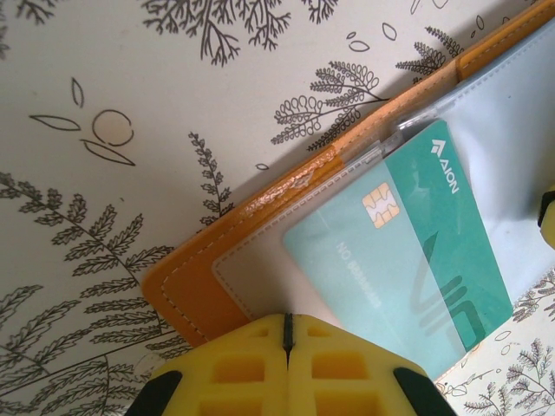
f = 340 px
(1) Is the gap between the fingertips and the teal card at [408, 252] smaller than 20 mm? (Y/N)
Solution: N
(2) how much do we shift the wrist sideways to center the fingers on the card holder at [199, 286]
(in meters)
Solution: 0.021 m left
